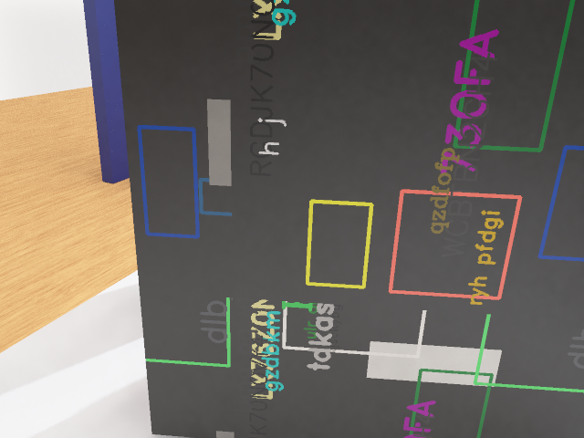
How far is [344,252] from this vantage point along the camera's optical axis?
0.659 feet

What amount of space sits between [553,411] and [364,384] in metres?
0.08

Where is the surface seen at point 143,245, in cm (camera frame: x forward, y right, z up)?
(20.6, -5.8, -1.1)

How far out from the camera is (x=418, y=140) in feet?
0.60

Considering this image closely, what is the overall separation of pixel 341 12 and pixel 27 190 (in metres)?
2.79

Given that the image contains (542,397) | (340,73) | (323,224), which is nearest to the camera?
(340,73)

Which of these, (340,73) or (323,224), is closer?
(340,73)

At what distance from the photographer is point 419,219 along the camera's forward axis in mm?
194

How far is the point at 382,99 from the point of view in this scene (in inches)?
7.03

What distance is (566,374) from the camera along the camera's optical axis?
215 millimetres

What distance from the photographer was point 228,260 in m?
0.21

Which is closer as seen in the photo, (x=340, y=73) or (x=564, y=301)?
(x=340, y=73)

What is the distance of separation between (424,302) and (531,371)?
5.5 centimetres

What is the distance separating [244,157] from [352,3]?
6.3 cm

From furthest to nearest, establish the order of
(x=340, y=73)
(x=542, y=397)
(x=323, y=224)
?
(x=542, y=397), (x=323, y=224), (x=340, y=73)

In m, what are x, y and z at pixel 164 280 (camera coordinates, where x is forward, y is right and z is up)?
(0.211, -0.051, -0.025)

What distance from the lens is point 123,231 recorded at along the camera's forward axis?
219.3 cm

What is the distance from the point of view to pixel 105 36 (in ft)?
8.22

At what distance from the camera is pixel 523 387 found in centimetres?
21.8

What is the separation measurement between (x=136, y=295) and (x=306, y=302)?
0.18m

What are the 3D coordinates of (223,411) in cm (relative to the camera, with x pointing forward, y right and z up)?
(23.4, -3.1, -8.6)

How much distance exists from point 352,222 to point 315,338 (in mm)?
54
